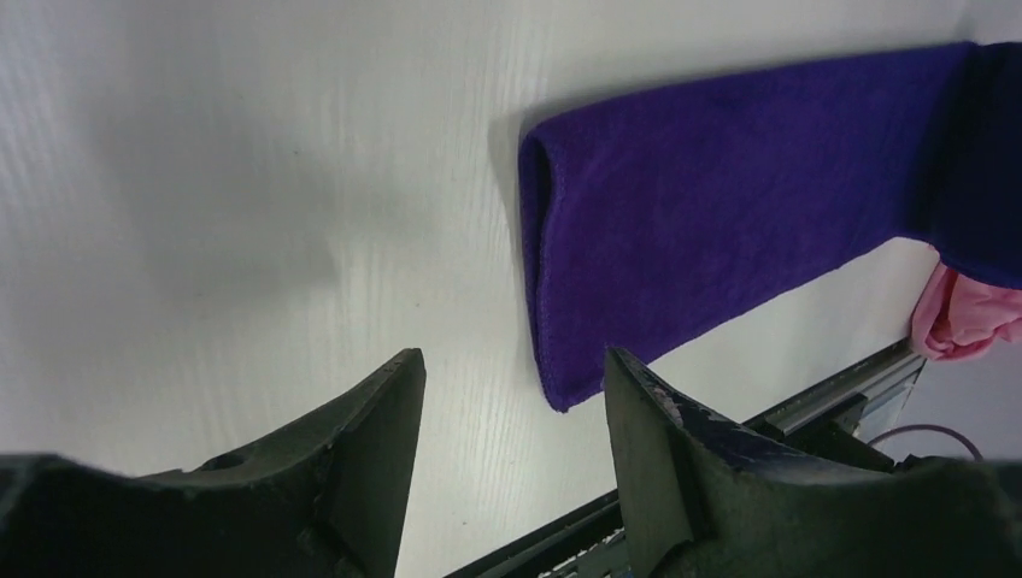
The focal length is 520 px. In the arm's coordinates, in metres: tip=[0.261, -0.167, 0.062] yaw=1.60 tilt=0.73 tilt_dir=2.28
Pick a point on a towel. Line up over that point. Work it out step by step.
Towel: at (715, 187)
Spot straight below the gripper: (429, 290)
Error right in the image ≈ 0.155 m
Error up in the image ≈ 0.015 m
Image right, in the arm's axes = (cos(yaw), sin(yaw)) = (cos(1.60), sin(1.60)) = (-0.029, 1.000)
Image up, in the arm's axes = (-sin(yaw), cos(yaw)) = (-1.000, -0.029)
Move = error right × image right + error up × image up = 0.155 × (-0.029, 1.000) + 0.015 × (-1.000, -0.029) = (-0.019, 0.155) m
Goal = tip + move = (0.261, -0.167) + (-0.019, 0.155) = (0.242, -0.012) m
Length of the move = √((-0.019)² + 0.155²) = 0.156 m
Lined up already (within 0.02 m)? 0.156 ≥ 0.02, so no
